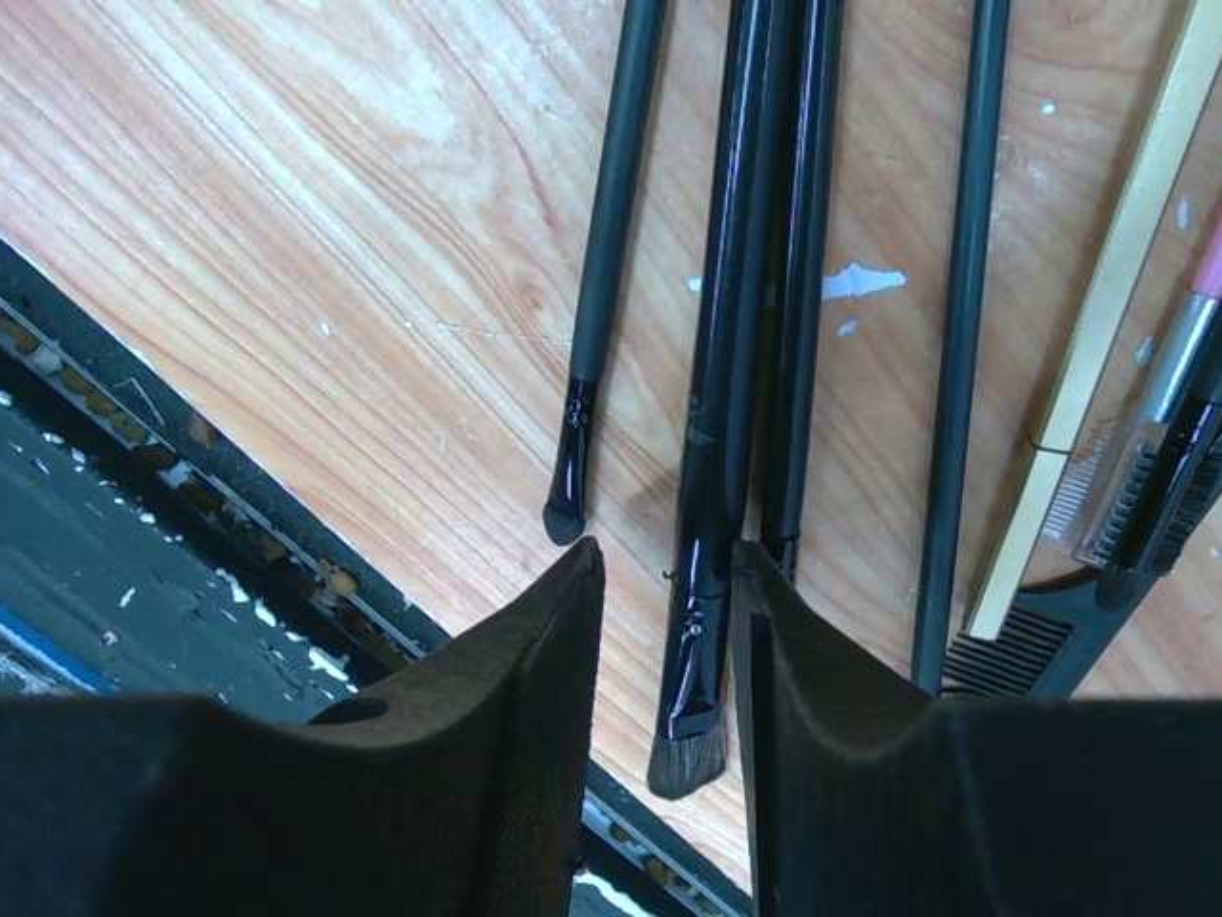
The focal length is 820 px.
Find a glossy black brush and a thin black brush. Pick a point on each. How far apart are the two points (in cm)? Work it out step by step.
Glossy black brush: pixel (646, 56), depth ≈ 11.6 cm
Thin black brush: pixel (713, 486), depth ≈ 14.5 cm
Difference across the image ≈ 6.3 cm
Depth difference = 14.5 - 11.6 = 2.9 cm
Distance = √(difference across the image² + depth difference²) = √(6.3² + 2.9²) = 6.9 cm
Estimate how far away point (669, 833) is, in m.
0.222
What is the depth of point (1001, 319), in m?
0.129
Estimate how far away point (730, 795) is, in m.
0.194
